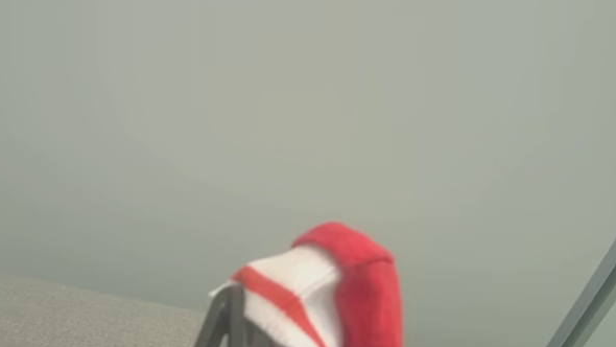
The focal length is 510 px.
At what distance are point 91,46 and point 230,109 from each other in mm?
166

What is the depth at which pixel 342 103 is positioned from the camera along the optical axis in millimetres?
637

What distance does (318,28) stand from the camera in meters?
0.608

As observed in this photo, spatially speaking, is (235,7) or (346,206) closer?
(235,7)

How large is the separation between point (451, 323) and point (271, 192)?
0.341m

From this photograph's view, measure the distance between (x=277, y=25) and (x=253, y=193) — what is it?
19.6 centimetres

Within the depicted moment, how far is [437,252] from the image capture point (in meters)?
0.718

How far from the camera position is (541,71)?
2.178 feet

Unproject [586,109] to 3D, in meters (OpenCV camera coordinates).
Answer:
(0.342, -0.076, 0.687)

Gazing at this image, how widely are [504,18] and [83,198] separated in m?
0.538

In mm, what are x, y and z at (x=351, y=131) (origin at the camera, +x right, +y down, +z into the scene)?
(51, -48, 648)

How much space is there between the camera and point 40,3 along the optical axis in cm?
55.3

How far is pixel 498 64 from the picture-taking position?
65.3cm

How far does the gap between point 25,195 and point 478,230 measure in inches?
23.23

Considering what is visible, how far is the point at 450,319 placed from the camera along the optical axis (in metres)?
0.755

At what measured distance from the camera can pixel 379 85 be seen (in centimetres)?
63.7

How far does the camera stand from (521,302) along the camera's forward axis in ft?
2.515

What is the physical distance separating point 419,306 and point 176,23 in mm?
491

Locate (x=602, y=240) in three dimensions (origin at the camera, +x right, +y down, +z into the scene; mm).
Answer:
(414, 97, 753)

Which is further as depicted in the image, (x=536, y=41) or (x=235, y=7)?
(x=536, y=41)
